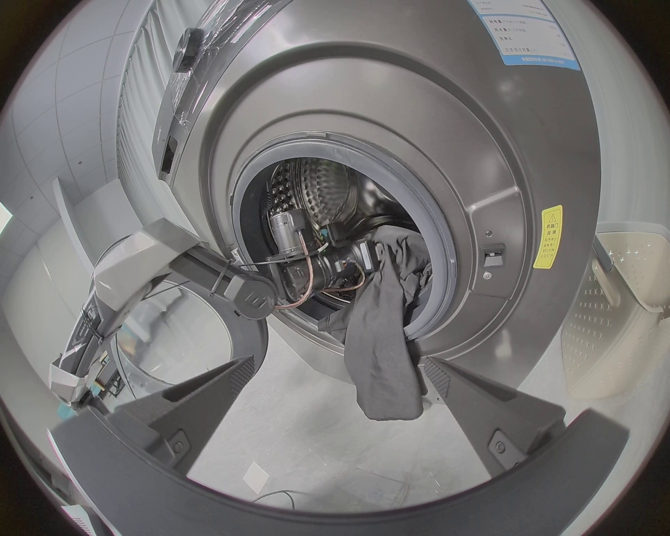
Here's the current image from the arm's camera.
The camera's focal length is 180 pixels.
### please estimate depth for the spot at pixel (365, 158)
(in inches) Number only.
4.9

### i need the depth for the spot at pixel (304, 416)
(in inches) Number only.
19.4

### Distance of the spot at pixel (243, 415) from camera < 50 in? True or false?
true

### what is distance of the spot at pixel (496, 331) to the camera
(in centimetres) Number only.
15.7

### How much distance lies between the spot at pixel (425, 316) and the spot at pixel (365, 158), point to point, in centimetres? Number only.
18.4

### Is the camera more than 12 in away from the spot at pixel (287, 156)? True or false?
false

